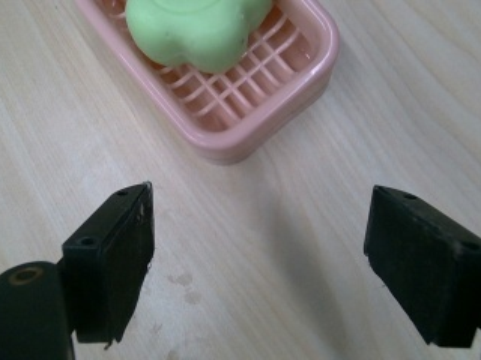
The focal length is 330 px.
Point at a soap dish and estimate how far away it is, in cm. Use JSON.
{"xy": [227, 108], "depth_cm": 16.2}
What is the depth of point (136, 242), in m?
0.082
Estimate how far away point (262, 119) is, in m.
0.140
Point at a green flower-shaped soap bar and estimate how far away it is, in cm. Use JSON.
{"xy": [191, 32], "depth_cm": 13.1}
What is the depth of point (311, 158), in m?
0.168
